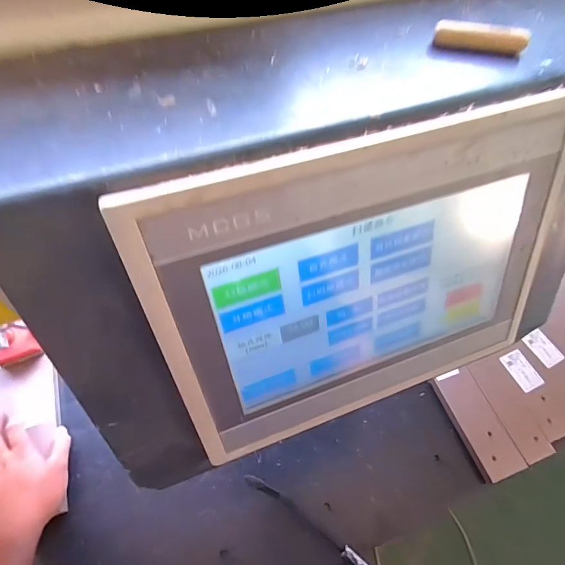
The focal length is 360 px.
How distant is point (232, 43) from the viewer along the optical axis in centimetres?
15.6

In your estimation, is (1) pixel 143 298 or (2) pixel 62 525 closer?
(1) pixel 143 298

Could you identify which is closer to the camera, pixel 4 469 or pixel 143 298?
pixel 143 298

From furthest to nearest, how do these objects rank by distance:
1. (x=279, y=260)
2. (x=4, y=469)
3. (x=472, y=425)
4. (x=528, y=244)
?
(x=472, y=425), (x=4, y=469), (x=528, y=244), (x=279, y=260)

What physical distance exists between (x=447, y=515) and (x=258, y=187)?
1387 mm

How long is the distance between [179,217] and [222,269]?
0.094 feet

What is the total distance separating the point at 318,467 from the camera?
0.504 metres

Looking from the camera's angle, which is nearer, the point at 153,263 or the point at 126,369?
the point at 153,263

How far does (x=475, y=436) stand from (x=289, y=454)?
0.878 ft

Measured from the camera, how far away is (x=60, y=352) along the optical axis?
141mm

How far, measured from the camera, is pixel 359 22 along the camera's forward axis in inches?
6.71

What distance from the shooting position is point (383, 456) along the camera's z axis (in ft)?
1.692

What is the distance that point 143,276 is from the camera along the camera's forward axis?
0.128 m

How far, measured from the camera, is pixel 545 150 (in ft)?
0.528

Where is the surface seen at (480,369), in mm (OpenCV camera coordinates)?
(308, 135, 562)

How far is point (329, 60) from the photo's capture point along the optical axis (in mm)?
153

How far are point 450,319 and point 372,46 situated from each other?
14.4cm

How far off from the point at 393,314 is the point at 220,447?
0.374ft

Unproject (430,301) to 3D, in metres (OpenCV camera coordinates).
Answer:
(0.079, 0.010, 0.193)

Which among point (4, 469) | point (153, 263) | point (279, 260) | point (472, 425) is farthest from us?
point (472, 425)

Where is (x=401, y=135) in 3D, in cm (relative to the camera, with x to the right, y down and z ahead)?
(4.5, -5.5, 13.6)

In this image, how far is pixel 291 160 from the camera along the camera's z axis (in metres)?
0.128
